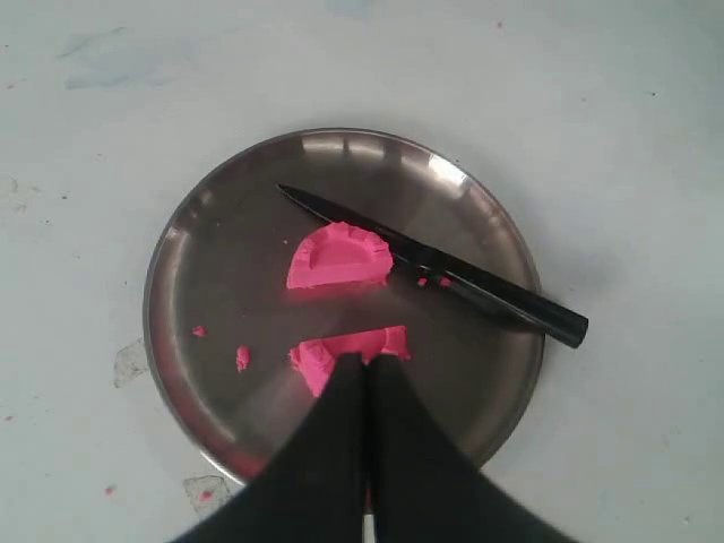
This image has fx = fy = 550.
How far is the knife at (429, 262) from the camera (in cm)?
40.3
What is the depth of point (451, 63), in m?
0.482
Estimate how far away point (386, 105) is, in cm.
45.5
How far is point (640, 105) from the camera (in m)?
0.487
